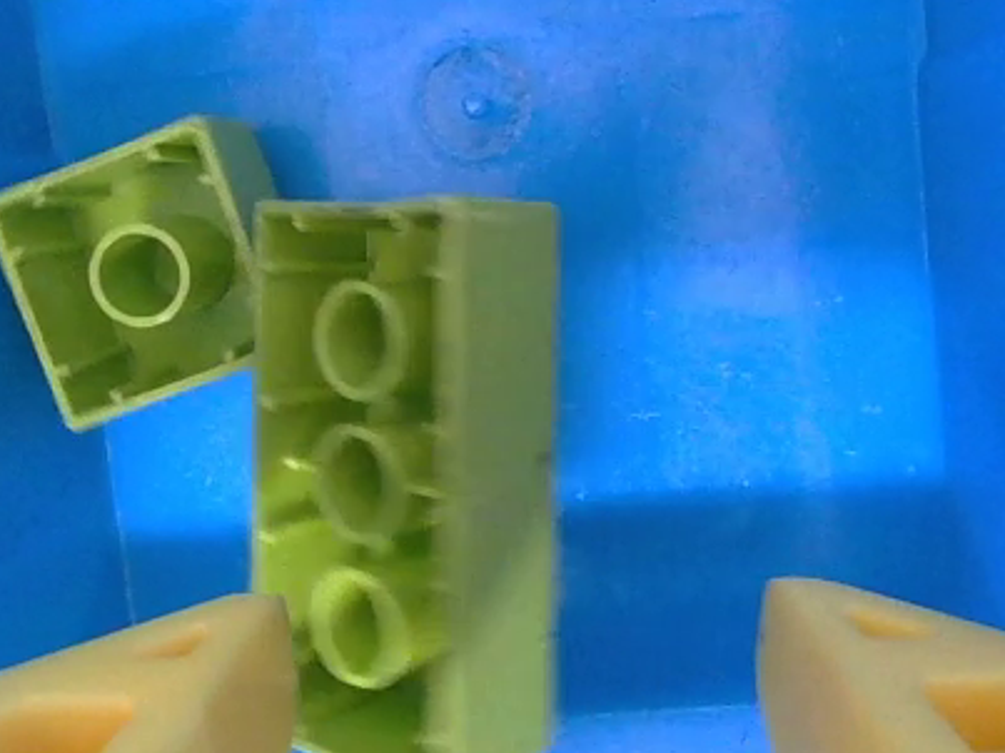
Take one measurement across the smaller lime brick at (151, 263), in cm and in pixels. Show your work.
Real size ≈ 3.0 cm
Endpoints: (107, 154), (200, 382)
Size in the image = √((200 − 107)² + (382 − 154)²) = 246 px
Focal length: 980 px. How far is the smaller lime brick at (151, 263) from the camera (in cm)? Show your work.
Depth = focal length × real size ÷ size in the image = 980 × 3.0 ÷ 246 = 12.0 cm
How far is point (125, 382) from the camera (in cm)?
12.7
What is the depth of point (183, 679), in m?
0.072
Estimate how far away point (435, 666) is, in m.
0.103
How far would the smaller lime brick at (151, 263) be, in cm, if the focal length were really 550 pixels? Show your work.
Depth = focal length × real size ÷ size in the image = 550 × 3.0 ÷ 246 = 6.7 cm
